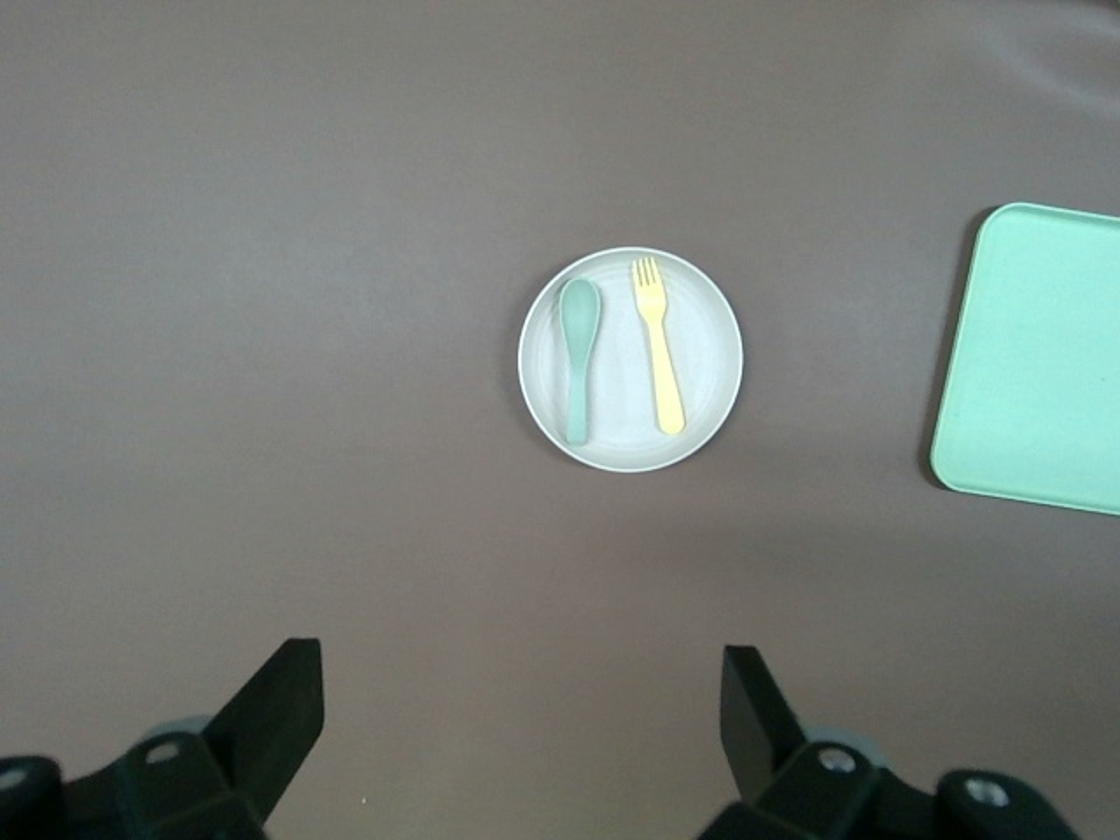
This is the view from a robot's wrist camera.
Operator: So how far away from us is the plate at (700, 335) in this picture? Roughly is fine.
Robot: 62 centimetres
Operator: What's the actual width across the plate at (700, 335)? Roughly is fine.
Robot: 20 centimetres
